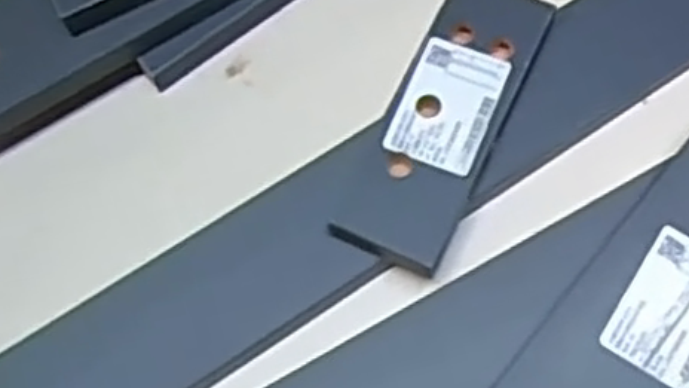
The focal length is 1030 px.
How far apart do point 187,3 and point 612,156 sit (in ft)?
0.721

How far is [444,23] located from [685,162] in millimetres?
128

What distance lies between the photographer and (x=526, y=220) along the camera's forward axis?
463mm

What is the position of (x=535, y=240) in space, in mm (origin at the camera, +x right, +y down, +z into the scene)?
(85, 21, 454)

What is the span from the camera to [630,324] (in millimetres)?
418

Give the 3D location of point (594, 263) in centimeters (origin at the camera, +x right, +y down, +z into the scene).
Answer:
(10.7, 3.0, 43.5)

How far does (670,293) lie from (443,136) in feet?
0.389

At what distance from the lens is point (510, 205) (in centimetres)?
47.4

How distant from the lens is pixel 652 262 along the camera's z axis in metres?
0.425

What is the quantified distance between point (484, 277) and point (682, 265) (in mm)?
85

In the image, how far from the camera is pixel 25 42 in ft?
1.618

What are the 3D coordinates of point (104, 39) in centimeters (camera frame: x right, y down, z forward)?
(-11.4, -7.4, 50.0)

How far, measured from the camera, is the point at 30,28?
49.2cm

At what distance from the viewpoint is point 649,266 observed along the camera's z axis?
0.425 meters

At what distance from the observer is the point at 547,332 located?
0.429 m

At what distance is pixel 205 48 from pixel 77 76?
0.062 m

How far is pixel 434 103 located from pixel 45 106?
0.614 feet

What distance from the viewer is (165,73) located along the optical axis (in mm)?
511
